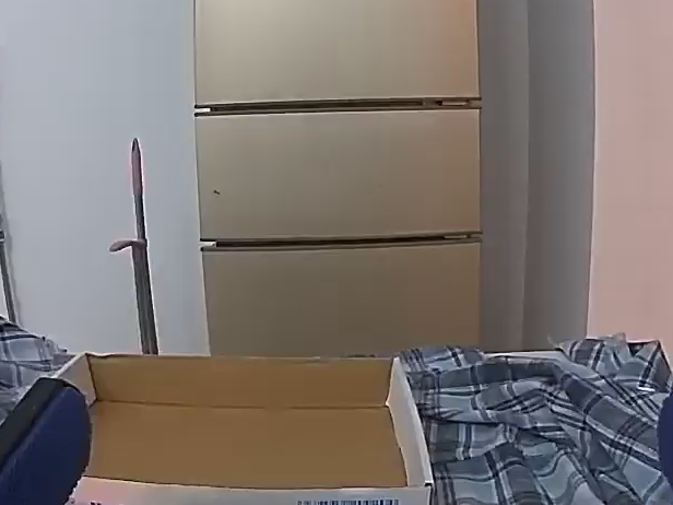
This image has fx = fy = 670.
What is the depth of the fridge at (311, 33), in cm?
123.2
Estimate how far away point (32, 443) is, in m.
0.085
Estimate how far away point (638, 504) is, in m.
0.310
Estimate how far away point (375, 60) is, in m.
1.198
